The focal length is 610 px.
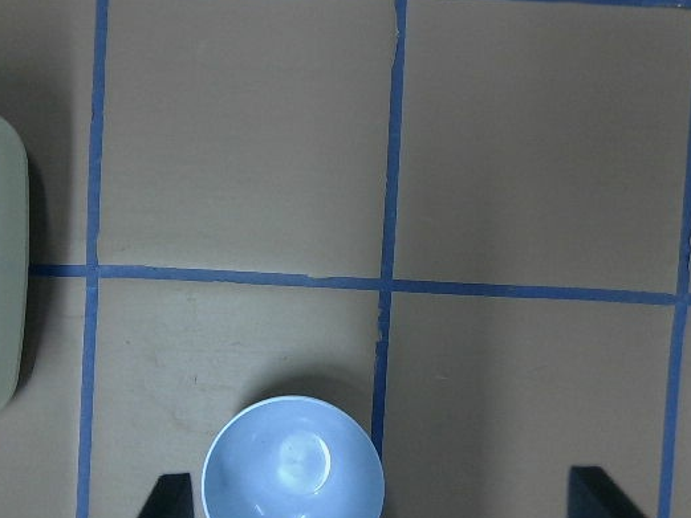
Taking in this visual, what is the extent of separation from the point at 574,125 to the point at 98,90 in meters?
0.385

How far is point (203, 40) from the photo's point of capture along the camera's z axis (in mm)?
493

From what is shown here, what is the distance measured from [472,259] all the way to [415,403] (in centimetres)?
12.8

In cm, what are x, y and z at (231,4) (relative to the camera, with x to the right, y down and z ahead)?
(-9.2, -20.4, 49.3)

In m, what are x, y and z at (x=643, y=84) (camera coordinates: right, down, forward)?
(0.239, -0.140, 0.500)

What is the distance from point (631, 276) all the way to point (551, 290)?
66mm

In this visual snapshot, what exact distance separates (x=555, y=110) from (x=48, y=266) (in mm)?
430

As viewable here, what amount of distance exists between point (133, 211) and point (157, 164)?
0.043 m

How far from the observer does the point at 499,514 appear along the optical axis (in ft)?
1.676

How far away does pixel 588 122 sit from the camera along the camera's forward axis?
1.641ft

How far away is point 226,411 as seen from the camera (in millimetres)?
506

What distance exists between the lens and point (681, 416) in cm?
50.9

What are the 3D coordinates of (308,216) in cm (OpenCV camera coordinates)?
(-3.0, -3.5, 50.0)

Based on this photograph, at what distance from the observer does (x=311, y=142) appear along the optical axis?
1.632 feet

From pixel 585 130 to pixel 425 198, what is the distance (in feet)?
0.457

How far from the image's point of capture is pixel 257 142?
0.497 metres

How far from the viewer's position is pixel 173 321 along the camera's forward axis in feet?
1.643

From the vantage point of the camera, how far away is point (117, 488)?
0.505 m
